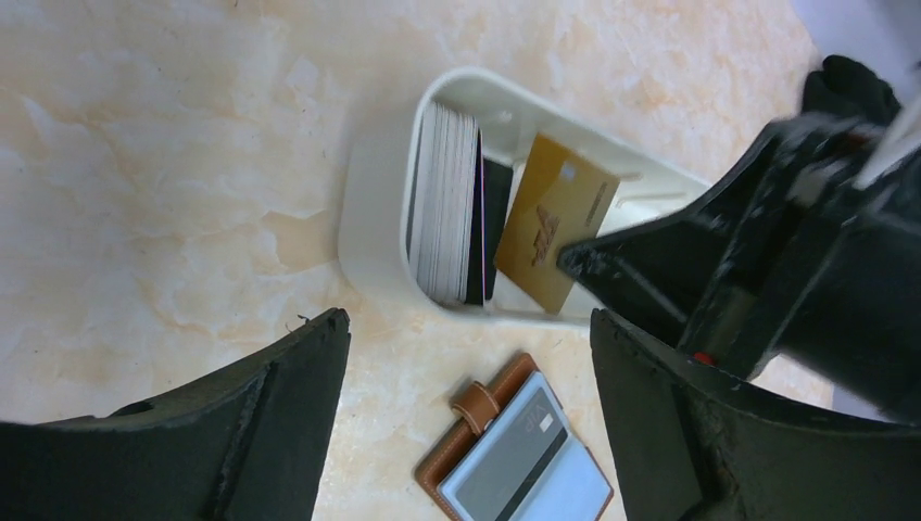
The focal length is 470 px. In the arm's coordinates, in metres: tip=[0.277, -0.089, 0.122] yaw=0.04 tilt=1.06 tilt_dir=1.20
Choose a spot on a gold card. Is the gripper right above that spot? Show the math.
Gold card: at (564, 195)
Spot straight below the gripper: (344, 308)
Error right in the image ≈ 0.085 m
Error up in the image ≈ 0.057 m
Image right, in the arm's axes = (cos(yaw), sin(yaw)) = (cos(0.04), sin(0.04)) = (0.999, 0.040)
Image up, in the arm's axes = (-sin(yaw), cos(yaw)) = (-0.040, 0.999)
Move = error right · image right + error up · image up = 0.085 · (0.999, 0.040) + 0.057 · (-0.040, 0.999) = (0.083, 0.060) m
Target = tip + move = (0.277, -0.089) + (0.083, 0.060) = (0.360, -0.029) m
Length of the move = √(0.083² + 0.060²) = 0.102 m
Lined up (within 0.02 m)? 0.102 ≥ 0.02, so no
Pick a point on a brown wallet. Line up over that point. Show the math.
Brown wallet: at (481, 402)
Spot straight below the gripper: (344, 308)
Error right in the image ≈ 0.081 m
Error up in the image ≈ -0.055 m
Image right, in the arm's axes = (cos(yaw), sin(yaw)) = (cos(0.04), sin(0.04)) = (0.999, 0.040)
Image up, in the arm's axes = (-sin(yaw), cos(yaw)) = (-0.040, 0.999)
Move = error right · image right + error up · image up = 0.081 · (0.999, 0.040) + (-0.055) · (-0.040, 0.999) = (0.083, -0.052) m
Target = tip + move = (0.277, -0.089) + (0.083, -0.052) = (0.360, -0.141) m
Length of the move = √(0.083² + (-0.052)²) = 0.098 m
Lined up before moving (within 0.02 m)? 0.098 ≥ 0.02, so no
